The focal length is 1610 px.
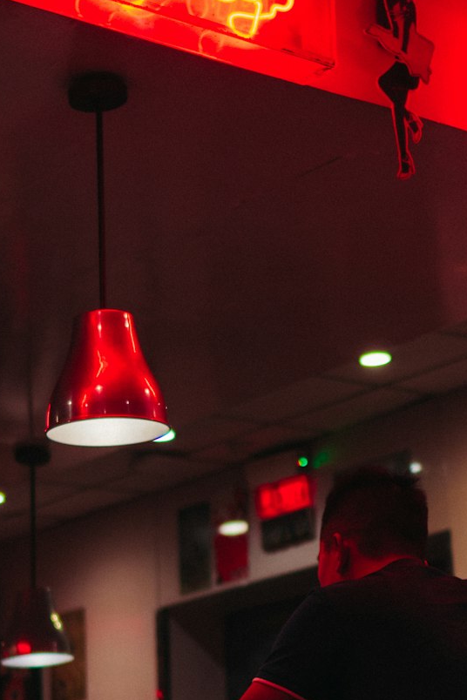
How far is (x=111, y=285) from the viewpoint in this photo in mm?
5036

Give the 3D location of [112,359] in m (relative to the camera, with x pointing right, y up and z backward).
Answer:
(-0.29, -0.02, -3.90)

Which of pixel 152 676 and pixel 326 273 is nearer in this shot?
pixel 326 273

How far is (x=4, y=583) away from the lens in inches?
392

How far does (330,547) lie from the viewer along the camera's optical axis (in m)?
2.93

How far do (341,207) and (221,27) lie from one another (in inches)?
38.7

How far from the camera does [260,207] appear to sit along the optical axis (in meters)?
4.46

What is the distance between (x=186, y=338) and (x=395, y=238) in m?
1.07

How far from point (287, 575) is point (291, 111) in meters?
4.72

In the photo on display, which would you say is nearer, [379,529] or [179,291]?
[379,529]

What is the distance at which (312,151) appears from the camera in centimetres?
413

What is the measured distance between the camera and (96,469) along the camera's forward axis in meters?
8.59

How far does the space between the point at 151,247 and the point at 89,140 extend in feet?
2.51

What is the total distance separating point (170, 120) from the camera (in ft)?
13.0

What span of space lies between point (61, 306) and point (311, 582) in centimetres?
353

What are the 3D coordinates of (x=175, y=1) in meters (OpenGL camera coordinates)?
(-0.12, 0.75, -3.55)

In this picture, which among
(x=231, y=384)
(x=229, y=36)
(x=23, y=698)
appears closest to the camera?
(x=229, y=36)

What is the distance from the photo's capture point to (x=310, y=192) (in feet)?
14.3

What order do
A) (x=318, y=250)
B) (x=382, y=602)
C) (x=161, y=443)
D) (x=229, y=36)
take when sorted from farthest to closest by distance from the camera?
(x=161, y=443)
(x=318, y=250)
(x=229, y=36)
(x=382, y=602)

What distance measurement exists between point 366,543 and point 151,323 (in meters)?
2.59

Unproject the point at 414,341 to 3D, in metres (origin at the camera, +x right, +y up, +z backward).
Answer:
(0.78, 0.04, -6.90)

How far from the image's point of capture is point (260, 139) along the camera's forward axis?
405 cm

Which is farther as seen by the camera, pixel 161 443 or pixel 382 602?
pixel 161 443
